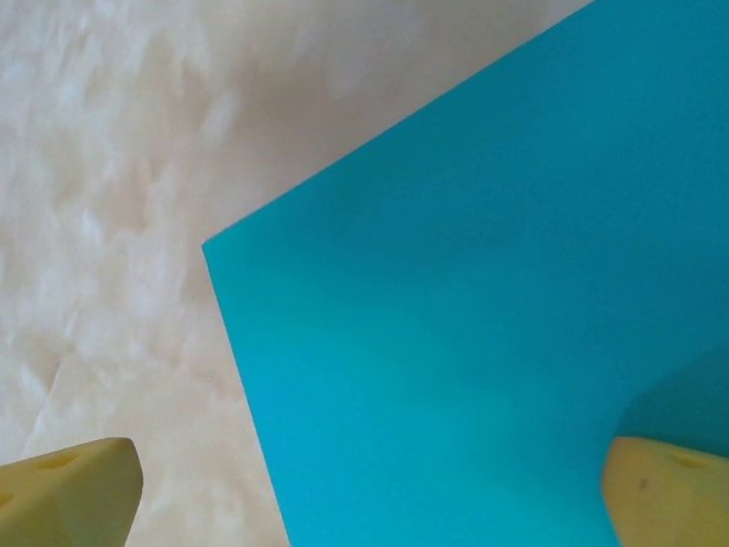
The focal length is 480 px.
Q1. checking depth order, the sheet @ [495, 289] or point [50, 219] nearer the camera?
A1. Pretty sure it's the sheet @ [495, 289].

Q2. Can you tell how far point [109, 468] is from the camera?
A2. Maybe 3.3 inches.

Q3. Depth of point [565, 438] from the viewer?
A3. 3.8 inches, roughly.

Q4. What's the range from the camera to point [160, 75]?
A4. 6.4 inches or so.

